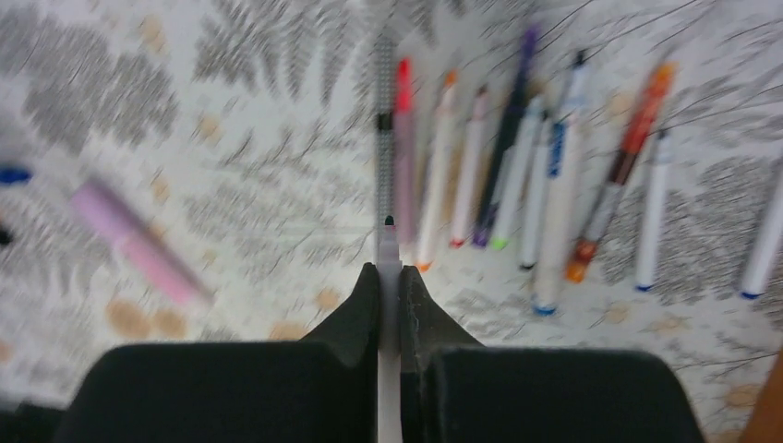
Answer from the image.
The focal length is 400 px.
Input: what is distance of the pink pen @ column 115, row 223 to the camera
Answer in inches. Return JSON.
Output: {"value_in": 10.5}
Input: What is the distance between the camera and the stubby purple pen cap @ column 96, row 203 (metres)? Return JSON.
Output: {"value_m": 0.267}
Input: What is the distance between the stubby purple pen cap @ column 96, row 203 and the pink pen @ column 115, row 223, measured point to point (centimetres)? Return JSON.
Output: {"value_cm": 1.9}
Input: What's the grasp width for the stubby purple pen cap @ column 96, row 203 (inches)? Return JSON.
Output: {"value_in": 1.0}
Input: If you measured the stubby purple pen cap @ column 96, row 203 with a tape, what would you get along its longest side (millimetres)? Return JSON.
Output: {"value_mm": 45}
